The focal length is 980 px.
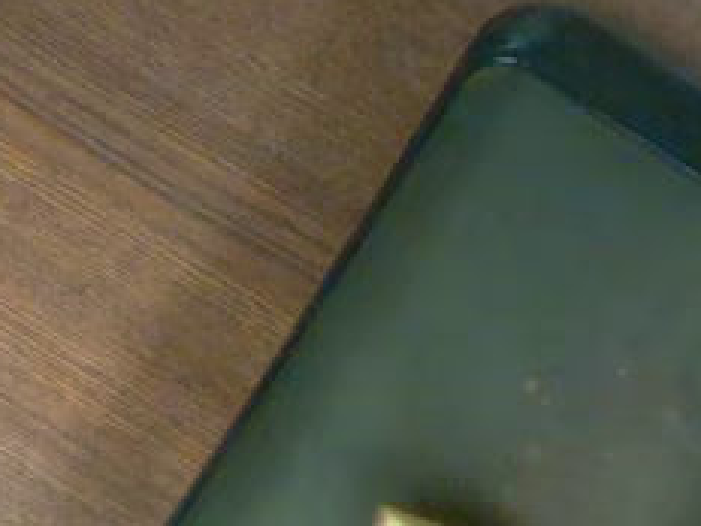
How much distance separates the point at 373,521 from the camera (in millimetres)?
344

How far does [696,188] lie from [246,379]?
0.560 ft

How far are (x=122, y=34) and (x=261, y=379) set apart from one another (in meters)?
0.13

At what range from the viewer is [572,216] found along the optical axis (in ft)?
1.21

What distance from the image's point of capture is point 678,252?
37.4 centimetres

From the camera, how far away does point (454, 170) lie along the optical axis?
36.2cm

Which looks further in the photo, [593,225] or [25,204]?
[593,225]

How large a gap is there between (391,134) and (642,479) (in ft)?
0.48

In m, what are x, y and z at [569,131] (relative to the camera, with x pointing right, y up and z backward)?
(0.074, 0.045, -0.372)

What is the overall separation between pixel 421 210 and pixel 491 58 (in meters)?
0.06

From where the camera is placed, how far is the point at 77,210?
338 mm

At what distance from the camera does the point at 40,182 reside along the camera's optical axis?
337mm

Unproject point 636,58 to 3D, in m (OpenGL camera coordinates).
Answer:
(0.087, 0.064, -0.342)

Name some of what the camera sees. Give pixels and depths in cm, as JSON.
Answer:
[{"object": "dark tray", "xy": [584, 352], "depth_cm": 36.4}]

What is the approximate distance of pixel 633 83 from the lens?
0.35 metres

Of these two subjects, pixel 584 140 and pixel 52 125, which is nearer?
pixel 52 125

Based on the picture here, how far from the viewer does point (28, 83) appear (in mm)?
340
